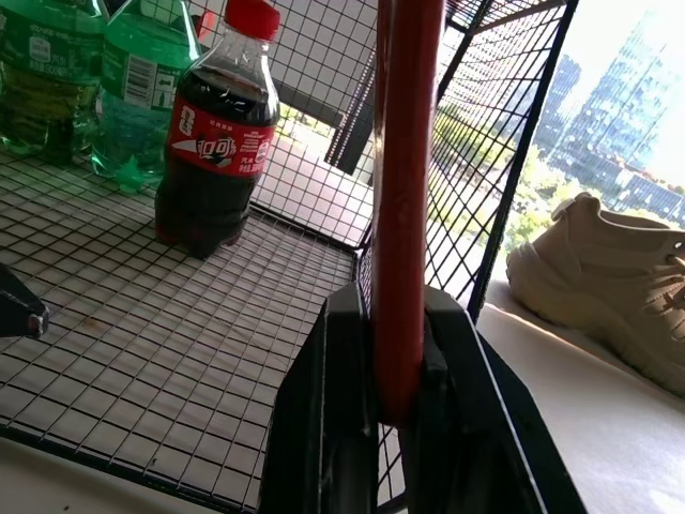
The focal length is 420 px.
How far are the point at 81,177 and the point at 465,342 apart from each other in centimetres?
31.3

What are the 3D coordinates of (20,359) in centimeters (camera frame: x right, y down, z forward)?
(-12.7, 4.3, 16.6)

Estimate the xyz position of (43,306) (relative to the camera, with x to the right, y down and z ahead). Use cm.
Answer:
(-7.4, 1.4, 10.4)

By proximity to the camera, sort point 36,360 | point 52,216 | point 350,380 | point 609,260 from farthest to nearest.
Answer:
point 609,260, point 52,216, point 36,360, point 350,380

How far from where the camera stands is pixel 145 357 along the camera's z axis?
193 millimetres

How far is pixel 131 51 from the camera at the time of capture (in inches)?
10.16

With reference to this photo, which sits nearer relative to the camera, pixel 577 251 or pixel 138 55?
pixel 138 55

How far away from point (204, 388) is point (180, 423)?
2.3 cm

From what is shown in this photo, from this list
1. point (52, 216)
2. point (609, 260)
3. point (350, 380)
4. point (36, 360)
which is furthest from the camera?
point (609, 260)

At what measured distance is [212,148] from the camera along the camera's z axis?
0.236 m

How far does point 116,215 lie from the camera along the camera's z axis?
0.903ft

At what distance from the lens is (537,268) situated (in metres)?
0.443

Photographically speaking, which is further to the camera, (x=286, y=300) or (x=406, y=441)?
(x=286, y=300)

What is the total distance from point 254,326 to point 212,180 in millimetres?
88

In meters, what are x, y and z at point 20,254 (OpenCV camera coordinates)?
(-0.163, 0.001, 0.214)

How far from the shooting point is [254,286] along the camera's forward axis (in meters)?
0.278

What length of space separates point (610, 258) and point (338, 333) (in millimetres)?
422

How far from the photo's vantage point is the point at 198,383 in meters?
0.193

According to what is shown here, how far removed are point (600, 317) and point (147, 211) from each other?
43.3 cm

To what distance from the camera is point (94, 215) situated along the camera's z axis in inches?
10.50

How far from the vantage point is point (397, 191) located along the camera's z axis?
58mm

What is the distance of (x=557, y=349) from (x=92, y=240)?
1.303ft
